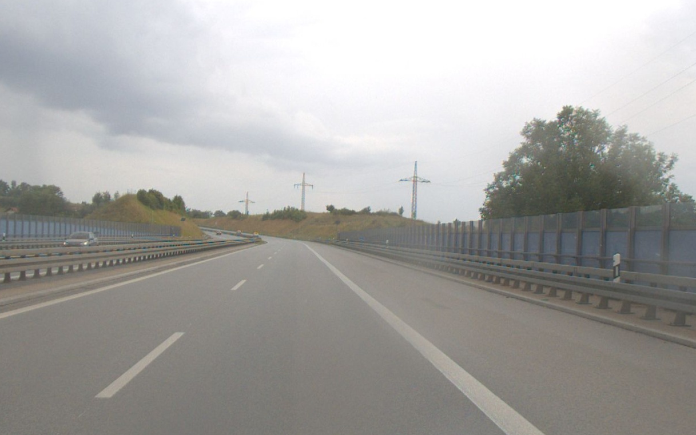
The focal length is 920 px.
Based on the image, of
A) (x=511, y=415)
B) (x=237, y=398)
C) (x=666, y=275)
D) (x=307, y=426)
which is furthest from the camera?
(x=666, y=275)

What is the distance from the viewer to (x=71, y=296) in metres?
22.4

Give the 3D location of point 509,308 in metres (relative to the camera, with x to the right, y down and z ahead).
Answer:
(3.54, 1.92, 20.37)

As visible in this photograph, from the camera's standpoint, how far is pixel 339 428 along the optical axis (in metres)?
7.38

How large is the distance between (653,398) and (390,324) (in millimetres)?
7583

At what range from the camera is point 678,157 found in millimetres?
42627

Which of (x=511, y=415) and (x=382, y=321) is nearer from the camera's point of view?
(x=511, y=415)

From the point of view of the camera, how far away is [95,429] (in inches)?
283

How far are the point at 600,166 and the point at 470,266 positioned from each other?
1752 cm

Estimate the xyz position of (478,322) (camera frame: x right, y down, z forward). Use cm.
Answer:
(241, 184, 1708)

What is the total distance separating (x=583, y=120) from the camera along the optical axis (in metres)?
47.3

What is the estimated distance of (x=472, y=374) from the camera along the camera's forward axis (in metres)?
10.4

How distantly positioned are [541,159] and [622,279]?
84.1 ft

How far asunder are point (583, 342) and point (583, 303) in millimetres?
7470

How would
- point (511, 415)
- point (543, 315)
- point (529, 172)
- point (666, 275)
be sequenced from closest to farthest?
point (511, 415)
point (666, 275)
point (543, 315)
point (529, 172)

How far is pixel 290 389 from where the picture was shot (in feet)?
30.1

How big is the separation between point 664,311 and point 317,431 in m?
13.5

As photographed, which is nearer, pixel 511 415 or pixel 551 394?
pixel 511 415

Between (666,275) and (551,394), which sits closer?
(551,394)

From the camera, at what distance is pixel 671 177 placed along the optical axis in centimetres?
4293

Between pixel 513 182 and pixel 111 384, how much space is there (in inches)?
1630

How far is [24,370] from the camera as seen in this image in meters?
10.2

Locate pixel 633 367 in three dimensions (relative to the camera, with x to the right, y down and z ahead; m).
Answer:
(3.40, 1.71, 11.07)
